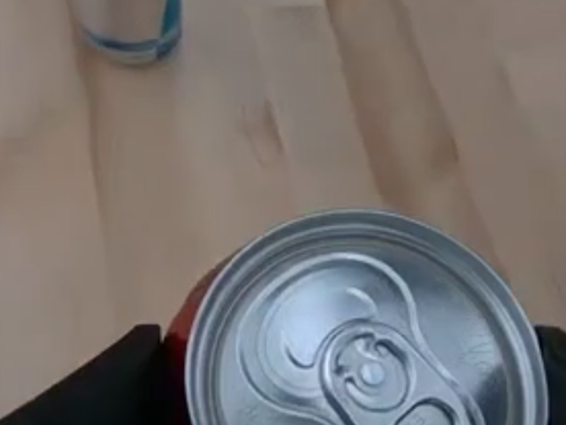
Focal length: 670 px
Input: The spot at pixel (148, 48) vs the spot at pixel (68, 391), which is nearer the lens?
(1) the spot at pixel (68, 391)
(2) the spot at pixel (148, 48)
Output: (1) the spot at pixel (68, 391)
Input: Depth of the spot at pixel (234, 74) minus depth of the spot at pixel (156, 243)?
(1) 203 mm
(2) 81 mm
(3) 51 mm
(4) 128 mm
Output: (3) 51 mm
Input: closer to camera: the spot at pixel (124, 259) or the spot at pixel (419, 360)?
(1) the spot at pixel (124, 259)
(2) the spot at pixel (419, 360)
Output: (2) the spot at pixel (419, 360)
Input: Tell me how far into the scene the spot at pixel (499, 13) sits, measured from the camera.
(1) 632 mm
(2) 406 mm
(3) 261 mm
Output: (2) 406 mm
Input: Can you measure the spot at pixel (419, 360) to the spot at pixel (124, 259)?
(1) 47 mm
(2) 21 mm
(3) 226 mm
(4) 103 mm
Output: (3) 226 mm
Input: What's the distance between the spot at pixel (148, 48) and the spot at pixel (499, 13)?
(1) 101 mm
(2) 213 mm
(3) 450 mm
Output: (2) 213 mm
